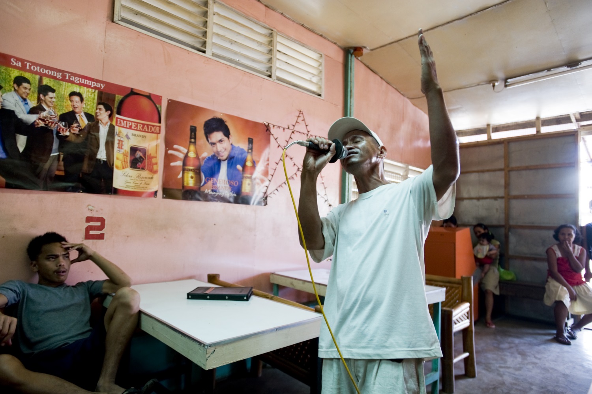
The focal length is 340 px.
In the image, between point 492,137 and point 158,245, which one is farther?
point 492,137

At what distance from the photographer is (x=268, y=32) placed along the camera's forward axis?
2883 mm

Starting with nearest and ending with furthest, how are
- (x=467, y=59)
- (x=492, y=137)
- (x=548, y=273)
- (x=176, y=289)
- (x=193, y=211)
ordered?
(x=176, y=289) → (x=193, y=211) → (x=467, y=59) → (x=548, y=273) → (x=492, y=137)

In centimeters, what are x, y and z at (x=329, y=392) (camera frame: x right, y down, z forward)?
(11, 62, 107)

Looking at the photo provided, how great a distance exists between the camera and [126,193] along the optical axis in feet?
6.87

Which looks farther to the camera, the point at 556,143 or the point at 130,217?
the point at 556,143

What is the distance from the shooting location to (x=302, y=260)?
3148 mm

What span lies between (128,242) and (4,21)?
132cm

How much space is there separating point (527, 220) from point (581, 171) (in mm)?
947

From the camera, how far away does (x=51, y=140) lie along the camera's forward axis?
185 cm

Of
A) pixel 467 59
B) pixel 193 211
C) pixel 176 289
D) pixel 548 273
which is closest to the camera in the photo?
pixel 176 289

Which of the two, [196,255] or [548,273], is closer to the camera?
[196,255]

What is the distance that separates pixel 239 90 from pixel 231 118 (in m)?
0.26

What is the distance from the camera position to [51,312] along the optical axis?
161 cm

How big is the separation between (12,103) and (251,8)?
1.83 m

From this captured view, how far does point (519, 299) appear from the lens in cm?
501

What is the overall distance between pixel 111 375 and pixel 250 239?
4.49 feet

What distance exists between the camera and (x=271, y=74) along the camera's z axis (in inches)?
114

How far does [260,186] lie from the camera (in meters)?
2.79

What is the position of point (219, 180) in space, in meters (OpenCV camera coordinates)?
(-0.57, -0.13, 2.51)

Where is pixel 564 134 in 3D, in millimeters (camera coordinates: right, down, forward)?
(3846, -901, 4812)

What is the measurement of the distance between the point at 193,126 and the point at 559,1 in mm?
3069

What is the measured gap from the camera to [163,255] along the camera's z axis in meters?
2.23
